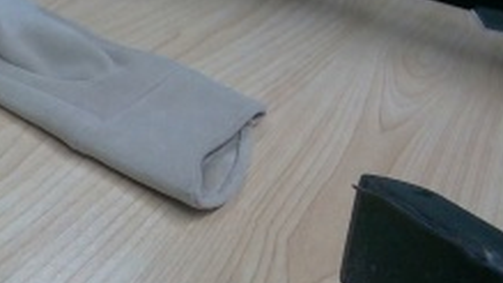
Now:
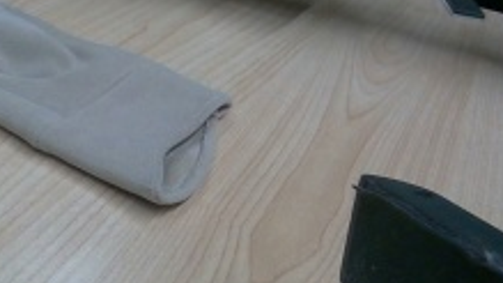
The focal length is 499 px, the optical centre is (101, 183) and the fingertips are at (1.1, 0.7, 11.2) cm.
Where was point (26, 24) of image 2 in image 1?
[64, 27]
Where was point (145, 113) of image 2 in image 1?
[181, 118]
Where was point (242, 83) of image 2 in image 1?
[275, 92]
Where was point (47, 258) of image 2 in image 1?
[87, 257]
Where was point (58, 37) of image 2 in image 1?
[95, 42]
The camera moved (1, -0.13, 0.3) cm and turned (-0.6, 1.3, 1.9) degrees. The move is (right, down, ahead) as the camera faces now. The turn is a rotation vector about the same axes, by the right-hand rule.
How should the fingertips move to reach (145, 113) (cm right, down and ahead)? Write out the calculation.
Same point in image 1: (181, 118)
Lens distortion: small
With the camera's turn undone = (181, 118) rotated by (0.6, -1.3, -1.9) degrees = (167, 110)
Shift in x = 167 − 145 = 22 px
Pixels from centre = 167 − 101 = 66 px
Depth = (focal length × move right − pixels from centre × move ahead) ÷ shift = (499 × 1 − 66 × 0.3) ÷ 22 = (499 − 19.8) ÷ 22 = 479.2 ÷ 22 = 21.8 cm
Right of the camera = (x − centre x) × depth ÷ focal length = (145 − 101) × 21.8 ÷ 499 = 1.9 cm
Down from the camera = (y − centre y) × depth ÷ focal length = (113 − 183) × 21.8 ÷ 499 = -3.1 cm
Offset = (right, down, depth) − fingertips = (1.9, -3.1, 21.8) − (1.1, 0.7, 11.2) = (0.8, -3.8, 10.6) cm
Would closing now pinch that exact spot? no
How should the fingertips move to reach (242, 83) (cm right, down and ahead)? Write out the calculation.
Same point in image 1: (275, 92)
Lens distortion: small
With the camera's turn undone = (275, 92) rotated by (0.6, -1.3, -1.9) degrees = (260, 82)
Shift in x = 260 − 242 = 18 px
Pixels from centre = 260 − 101 = 159 px
Depth = (focal length × move right − pixels from centre × move ahead) ÷ shift = (499 × 1 − 159 × 0.3) ÷ 18 = (499 − 47.7) ÷ 18 = 451.3 ÷ 18 = 25.1 cm
Right of the camera = (x − centre x) × depth ÷ focal length = (242 − 101) × 25.1 ÷ 499 = 7.1 cm
Down from the camera = (y − centre y) × depth ÷ focal length = (83 − 183) × 25.1 ÷ 499 = -5.0 cm
Offset = (right, down, depth) − fingertips = (7.1, -5.0, 25.1) − (1.1, 0.7, 11.2) = (6.0, -5.7, 13.9) cm
Would closing now pinch that exact spot? no
